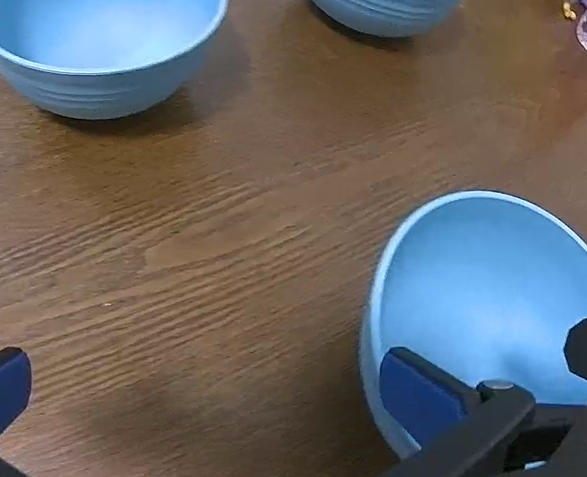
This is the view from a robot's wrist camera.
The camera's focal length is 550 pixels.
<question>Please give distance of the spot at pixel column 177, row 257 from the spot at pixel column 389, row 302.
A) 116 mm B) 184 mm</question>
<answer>A) 116 mm</answer>
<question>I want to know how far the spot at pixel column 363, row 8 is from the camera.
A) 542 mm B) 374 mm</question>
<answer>B) 374 mm</answer>
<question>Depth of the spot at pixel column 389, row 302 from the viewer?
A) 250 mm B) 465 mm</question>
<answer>A) 250 mm</answer>
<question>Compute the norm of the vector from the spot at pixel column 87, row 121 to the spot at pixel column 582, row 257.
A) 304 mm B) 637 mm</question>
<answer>A) 304 mm</answer>
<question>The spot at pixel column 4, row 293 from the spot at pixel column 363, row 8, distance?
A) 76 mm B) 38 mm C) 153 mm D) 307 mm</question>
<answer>D) 307 mm</answer>
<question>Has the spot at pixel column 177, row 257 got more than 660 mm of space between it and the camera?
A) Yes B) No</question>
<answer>B) No</answer>
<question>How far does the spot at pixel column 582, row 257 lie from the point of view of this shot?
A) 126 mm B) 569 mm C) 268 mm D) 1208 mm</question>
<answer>C) 268 mm</answer>
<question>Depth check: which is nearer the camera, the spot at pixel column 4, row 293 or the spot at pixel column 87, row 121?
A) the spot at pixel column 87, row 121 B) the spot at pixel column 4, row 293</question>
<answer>B) the spot at pixel column 4, row 293</answer>
